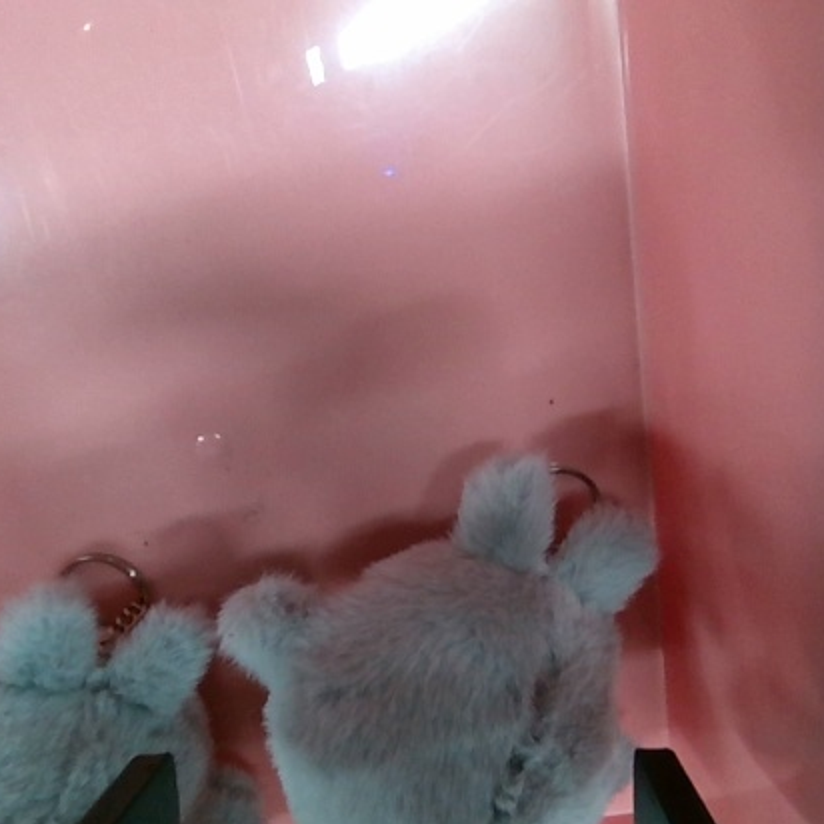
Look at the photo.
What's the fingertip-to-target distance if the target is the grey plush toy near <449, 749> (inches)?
0.6 inches.
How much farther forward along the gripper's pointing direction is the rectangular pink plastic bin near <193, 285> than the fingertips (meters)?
0.032 meters.
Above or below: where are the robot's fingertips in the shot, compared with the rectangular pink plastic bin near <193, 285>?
Below.
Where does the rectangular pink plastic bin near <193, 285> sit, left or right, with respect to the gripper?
Left.
